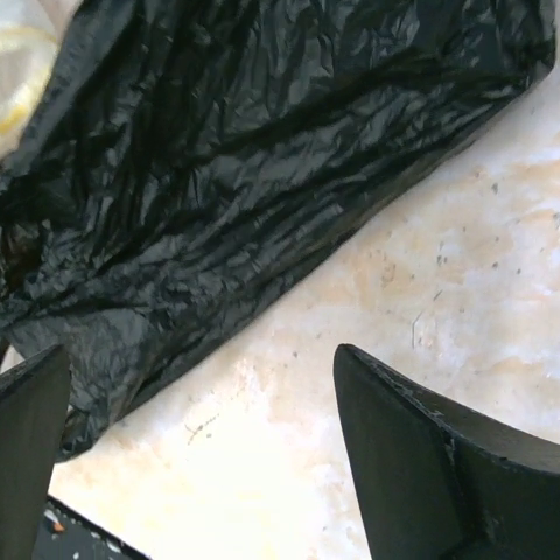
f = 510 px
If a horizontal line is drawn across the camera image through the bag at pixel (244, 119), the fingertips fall below it.
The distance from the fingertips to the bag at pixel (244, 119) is 129 mm.
